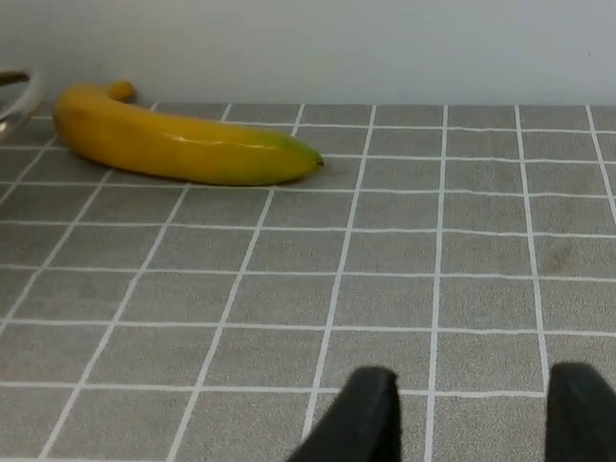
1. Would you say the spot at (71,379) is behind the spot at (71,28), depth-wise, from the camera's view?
no
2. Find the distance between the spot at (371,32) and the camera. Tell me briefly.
Roughly 57.1 cm from the viewpoint.
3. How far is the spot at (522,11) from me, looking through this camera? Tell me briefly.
About 54.5 cm from the camera.
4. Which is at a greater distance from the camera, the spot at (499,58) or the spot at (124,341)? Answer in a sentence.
The spot at (499,58) is the farther one.
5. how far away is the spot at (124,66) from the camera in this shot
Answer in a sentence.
The spot at (124,66) sits about 61.4 cm away.
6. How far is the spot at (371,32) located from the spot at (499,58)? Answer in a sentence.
The distance is about 8.8 cm.
